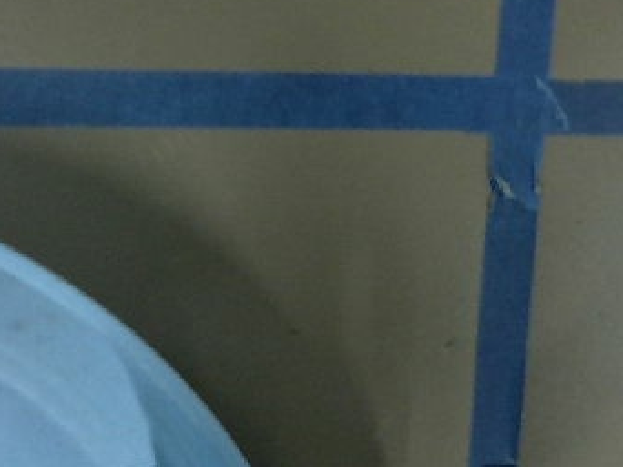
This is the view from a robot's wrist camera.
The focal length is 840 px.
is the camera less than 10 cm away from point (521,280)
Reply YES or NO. NO.
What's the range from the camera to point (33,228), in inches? 5.8 in, roughly.
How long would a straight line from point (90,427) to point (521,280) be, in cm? Straight line: 8.4 cm.
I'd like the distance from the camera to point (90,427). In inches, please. The depth is 6.0 in.
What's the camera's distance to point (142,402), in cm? 14.5 cm or so.
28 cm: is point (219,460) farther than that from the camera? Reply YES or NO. NO.
